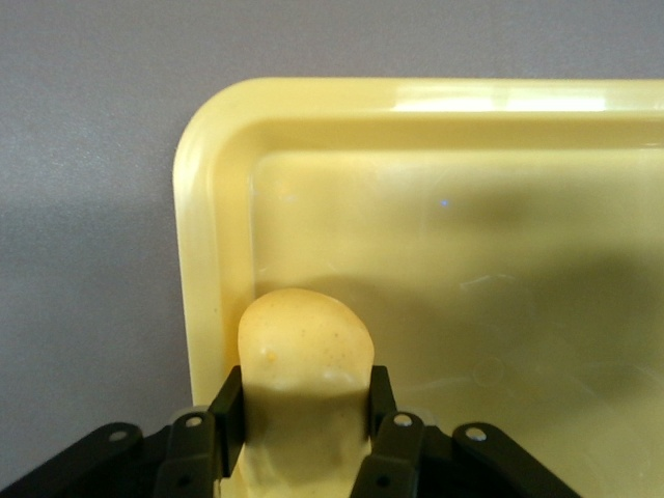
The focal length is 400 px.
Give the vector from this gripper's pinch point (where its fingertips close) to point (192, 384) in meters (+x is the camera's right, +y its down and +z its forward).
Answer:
(-0.053, -0.004, 0.015)

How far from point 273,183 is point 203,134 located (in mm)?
38

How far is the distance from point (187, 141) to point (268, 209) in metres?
0.05

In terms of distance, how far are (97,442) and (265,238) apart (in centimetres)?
10.7

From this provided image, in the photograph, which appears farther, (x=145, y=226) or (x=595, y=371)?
(x=595, y=371)

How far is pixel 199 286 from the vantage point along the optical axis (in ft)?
0.57

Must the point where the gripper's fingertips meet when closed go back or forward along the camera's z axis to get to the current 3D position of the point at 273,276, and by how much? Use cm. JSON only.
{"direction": "forward", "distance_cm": 2.9}

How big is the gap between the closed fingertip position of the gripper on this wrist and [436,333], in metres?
0.08

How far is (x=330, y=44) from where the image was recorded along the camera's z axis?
0.579 feet

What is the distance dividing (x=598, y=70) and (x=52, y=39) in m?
0.24

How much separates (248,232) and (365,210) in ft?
0.18

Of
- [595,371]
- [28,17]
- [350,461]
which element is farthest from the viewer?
[595,371]

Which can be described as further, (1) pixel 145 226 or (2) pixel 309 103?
(1) pixel 145 226

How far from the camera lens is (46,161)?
0.18 meters

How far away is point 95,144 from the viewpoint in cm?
17.7

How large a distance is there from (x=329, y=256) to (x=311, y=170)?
0.04 meters

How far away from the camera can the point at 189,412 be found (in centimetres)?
12.0

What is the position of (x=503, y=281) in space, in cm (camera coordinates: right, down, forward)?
(8.5, 1.4, 20.2)

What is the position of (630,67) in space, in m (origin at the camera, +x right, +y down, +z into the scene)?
(0.140, -0.088, 0.189)

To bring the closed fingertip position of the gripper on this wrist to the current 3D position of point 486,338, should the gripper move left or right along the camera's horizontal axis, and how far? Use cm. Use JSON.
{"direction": "right", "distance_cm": 8.8}

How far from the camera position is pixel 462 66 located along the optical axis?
18.3 cm

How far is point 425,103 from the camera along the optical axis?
0.16 metres

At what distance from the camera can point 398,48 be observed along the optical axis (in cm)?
17.9

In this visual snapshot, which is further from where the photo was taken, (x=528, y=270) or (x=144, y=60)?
(x=528, y=270)

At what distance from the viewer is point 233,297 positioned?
18.5 cm

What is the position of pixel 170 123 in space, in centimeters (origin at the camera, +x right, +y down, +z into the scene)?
(-7.3, -5.8, 17.9)

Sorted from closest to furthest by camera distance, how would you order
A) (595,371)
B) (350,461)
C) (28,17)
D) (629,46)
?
(350,461)
(28,17)
(629,46)
(595,371)
